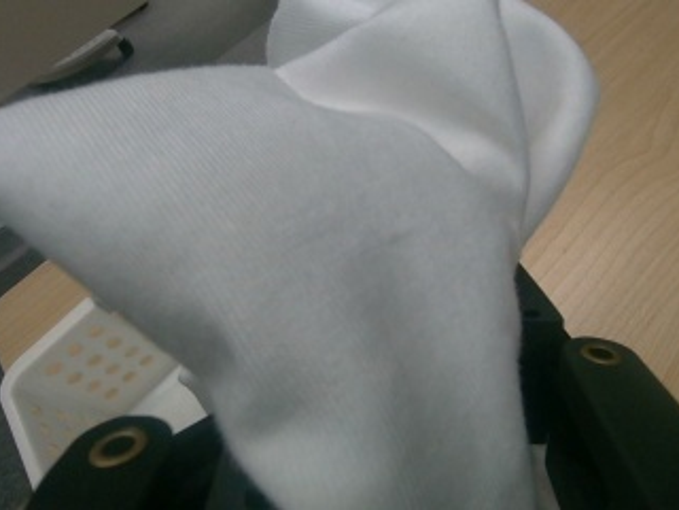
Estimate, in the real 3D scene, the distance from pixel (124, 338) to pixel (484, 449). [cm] Pixel (124, 338) and pixel (484, 449) are 28.5 cm apart.
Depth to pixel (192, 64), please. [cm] The scene depth at pixel (192, 64) is 169.0 cm.
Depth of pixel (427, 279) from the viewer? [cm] Pixel (427, 279) appears at a camera distance of 6.3 cm.
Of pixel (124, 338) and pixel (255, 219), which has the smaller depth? Out of pixel (124, 338) and pixel (255, 219), closest to the camera is pixel (255, 219).
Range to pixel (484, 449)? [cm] The distance between the lens and pixel (484, 449) is 6.5 cm.
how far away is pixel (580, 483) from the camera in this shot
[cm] The z-distance from the camera to pixel (580, 483) is 6.7 cm.
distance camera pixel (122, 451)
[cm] Seen from the camera, pixel (122, 451) lies at a depth of 6.5 cm.
